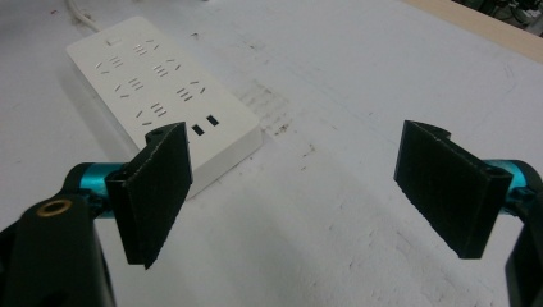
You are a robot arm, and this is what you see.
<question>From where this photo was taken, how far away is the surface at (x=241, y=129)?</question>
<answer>Approximately 0.213m.</answer>
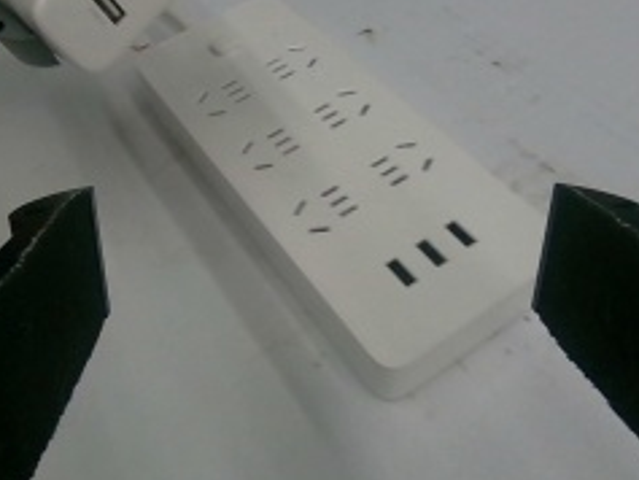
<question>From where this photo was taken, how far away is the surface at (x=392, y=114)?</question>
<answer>Approximately 0.260m.</answer>
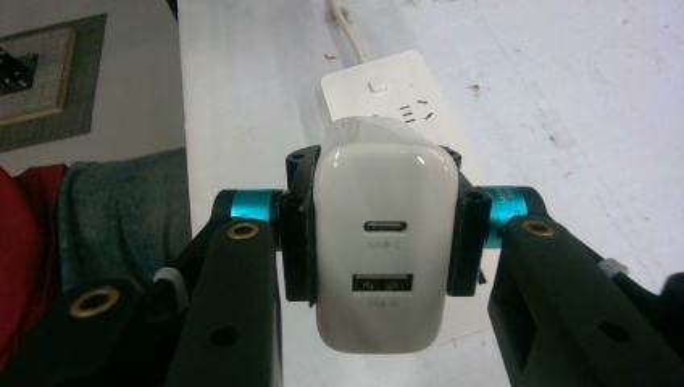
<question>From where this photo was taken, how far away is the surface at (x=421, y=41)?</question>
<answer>Approximately 0.330m.</answer>
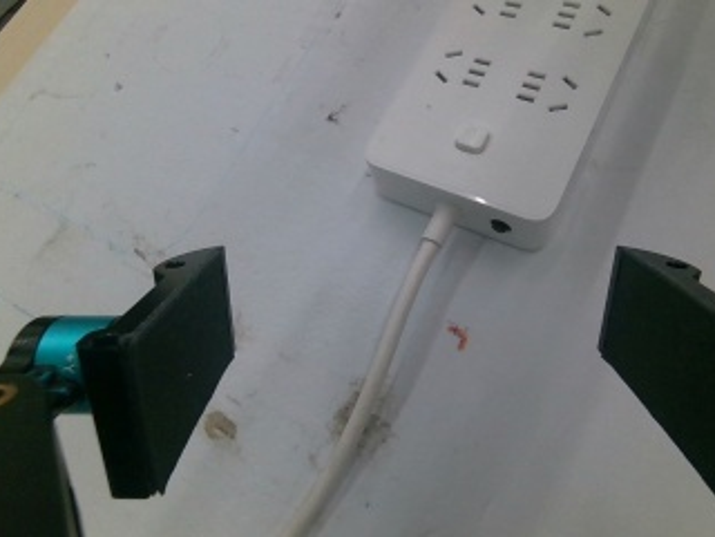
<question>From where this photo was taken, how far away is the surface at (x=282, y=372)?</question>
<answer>Approximately 0.218m.</answer>
